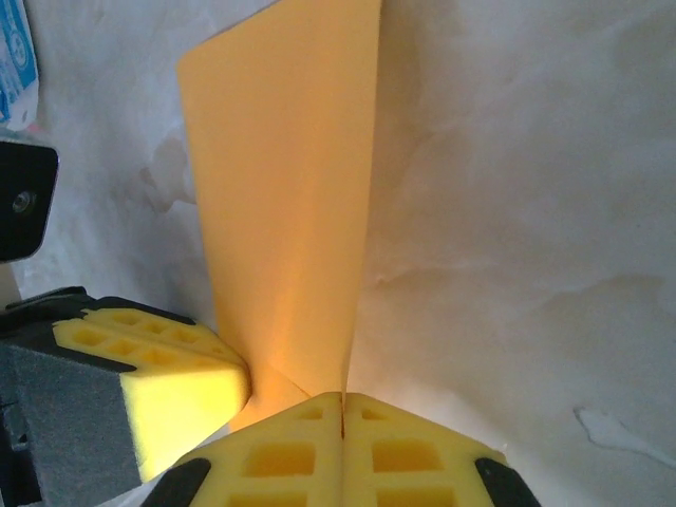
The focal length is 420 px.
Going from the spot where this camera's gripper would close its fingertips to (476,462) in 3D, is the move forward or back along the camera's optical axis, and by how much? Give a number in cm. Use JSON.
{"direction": "back", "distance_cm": 3.1}

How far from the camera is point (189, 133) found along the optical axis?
0.479 ft

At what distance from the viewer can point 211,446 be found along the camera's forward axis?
0.07m

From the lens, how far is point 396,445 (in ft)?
0.23

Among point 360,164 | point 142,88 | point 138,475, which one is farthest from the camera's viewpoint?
point 142,88

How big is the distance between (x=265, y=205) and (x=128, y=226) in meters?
0.10

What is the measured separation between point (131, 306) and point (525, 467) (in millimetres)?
146

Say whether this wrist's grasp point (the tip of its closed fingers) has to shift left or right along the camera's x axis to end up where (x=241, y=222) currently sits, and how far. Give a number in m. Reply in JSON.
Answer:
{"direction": "left", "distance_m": 0.032}

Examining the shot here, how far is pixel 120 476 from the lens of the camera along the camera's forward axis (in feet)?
0.41

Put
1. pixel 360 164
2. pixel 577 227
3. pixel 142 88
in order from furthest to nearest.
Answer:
pixel 142 88 > pixel 360 164 > pixel 577 227

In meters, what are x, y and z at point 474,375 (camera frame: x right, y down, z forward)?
(0.031, 0.026, 0.093)

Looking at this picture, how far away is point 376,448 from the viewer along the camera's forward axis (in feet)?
0.23

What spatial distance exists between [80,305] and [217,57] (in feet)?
0.34

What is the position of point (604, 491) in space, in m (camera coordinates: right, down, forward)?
(0.052, 0.045, 0.080)

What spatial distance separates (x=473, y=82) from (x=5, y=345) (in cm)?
14.2

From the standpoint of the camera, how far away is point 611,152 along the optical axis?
0.07 metres

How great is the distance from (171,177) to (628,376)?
0.507ft

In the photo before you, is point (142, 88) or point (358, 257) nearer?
point (358, 257)

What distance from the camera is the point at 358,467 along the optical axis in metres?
0.06

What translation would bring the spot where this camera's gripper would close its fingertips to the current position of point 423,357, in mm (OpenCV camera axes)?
(20, -11, 8)

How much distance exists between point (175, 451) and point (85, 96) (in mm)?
171

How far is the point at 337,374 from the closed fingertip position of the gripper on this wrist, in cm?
2.6

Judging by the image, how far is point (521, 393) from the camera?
0.285ft

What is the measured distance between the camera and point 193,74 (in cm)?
13.7

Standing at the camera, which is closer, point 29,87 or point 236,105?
point 236,105

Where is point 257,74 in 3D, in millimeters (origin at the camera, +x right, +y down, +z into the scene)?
(-23, -52, 117)

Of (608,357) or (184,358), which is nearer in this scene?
(608,357)
